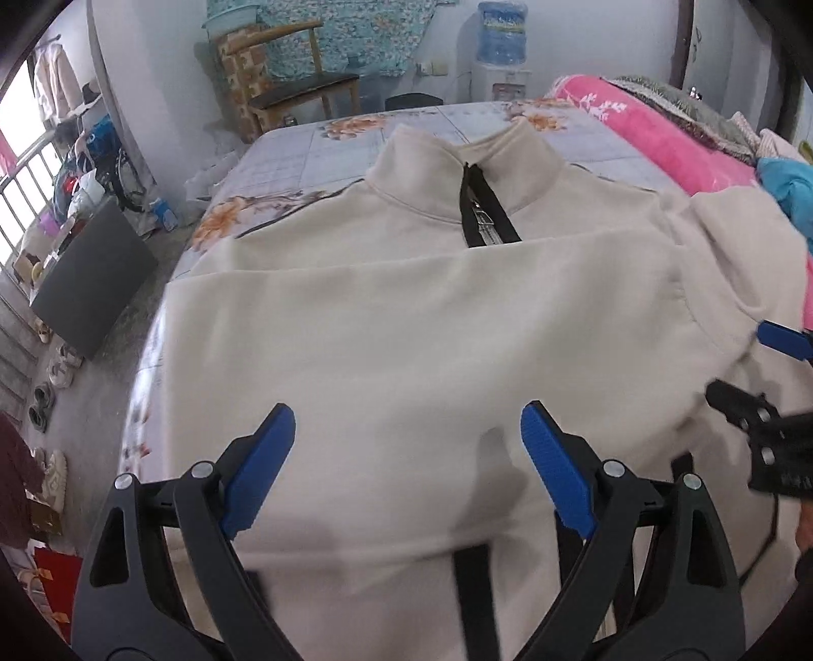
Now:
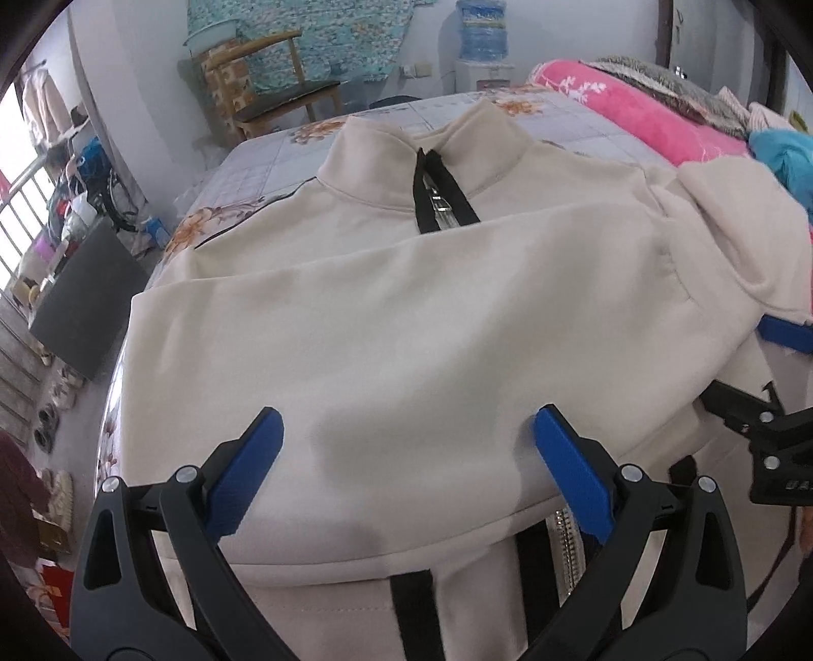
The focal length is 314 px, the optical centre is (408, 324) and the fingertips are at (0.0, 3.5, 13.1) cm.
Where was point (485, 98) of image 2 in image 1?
[515, 111]
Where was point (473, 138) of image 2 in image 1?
[515, 157]
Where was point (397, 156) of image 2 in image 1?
[447, 169]
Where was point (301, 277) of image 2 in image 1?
[358, 277]
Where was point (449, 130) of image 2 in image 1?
[494, 148]
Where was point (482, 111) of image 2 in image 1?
[524, 132]
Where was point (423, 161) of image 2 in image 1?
[467, 175]
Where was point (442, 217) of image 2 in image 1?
[485, 230]
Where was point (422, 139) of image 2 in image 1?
[460, 150]
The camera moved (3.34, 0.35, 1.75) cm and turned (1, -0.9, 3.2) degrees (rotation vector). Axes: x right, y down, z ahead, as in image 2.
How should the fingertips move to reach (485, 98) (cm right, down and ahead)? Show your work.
In image 1: (515, 111)
Lens distortion: too large to triangulate
Estimated depth ≈ 20.3 cm
Right of the camera ≈ 6.3 cm
Down from the camera ≈ -18.7 cm
From the fingertips = (right, down, depth) - fingertips = (6.3, -18.7, 20.3) - (0.0, 3.5, 13.1) = (6.3, -22.2, 7.2) cm
Between the fingers? no
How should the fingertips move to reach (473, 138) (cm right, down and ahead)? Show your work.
In image 1: (515, 157)
Lens distortion: too large to triangulate
Estimated depth ≈ 20.2 cm
Right of the camera ≈ 4.9 cm
Down from the camera ≈ -14.0 cm
From the fingertips = (right, down, depth) - fingertips = (4.9, -14.0, 20.2) - (0.0, 3.5, 13.1) = (4.9, -17.5, 7.1) cm
Between the fingers? no
